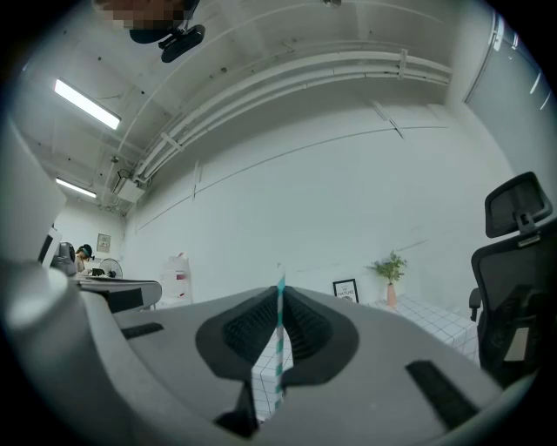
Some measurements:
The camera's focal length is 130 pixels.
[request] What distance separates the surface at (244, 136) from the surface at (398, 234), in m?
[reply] 2.18
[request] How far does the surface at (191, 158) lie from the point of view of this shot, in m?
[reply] 2.12
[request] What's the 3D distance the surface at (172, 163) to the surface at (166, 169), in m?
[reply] 0.27
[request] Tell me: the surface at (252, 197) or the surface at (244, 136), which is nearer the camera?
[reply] surface at (252, 197)
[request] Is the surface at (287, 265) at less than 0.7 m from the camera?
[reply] no
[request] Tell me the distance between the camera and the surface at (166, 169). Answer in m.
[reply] 2.47
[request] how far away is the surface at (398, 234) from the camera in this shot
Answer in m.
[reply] 0.80
